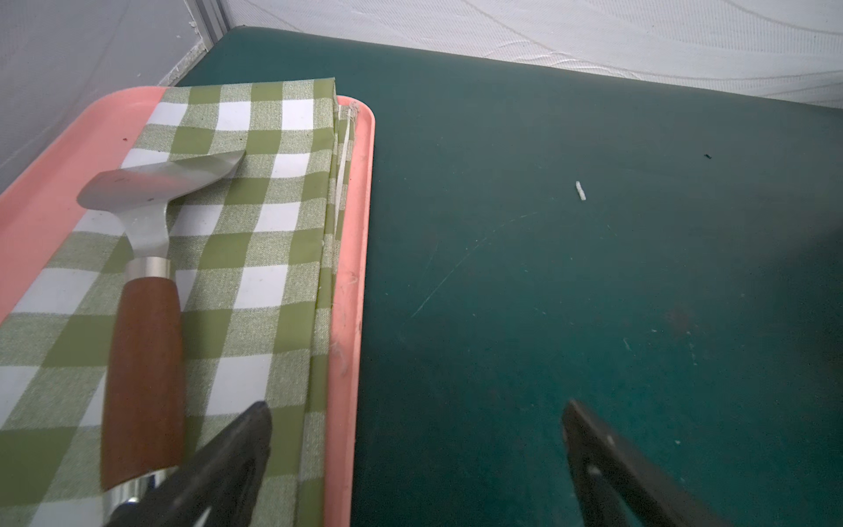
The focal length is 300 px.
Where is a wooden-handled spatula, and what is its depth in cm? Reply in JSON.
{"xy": [146, 364], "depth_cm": 12.3}
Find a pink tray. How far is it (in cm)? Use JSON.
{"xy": [361, 227], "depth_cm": 18.4}
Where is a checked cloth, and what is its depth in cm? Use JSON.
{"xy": [255, 227], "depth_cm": 17.4}
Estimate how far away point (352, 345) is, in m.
0.149
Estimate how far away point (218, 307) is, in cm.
14.9
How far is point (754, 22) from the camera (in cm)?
29.6
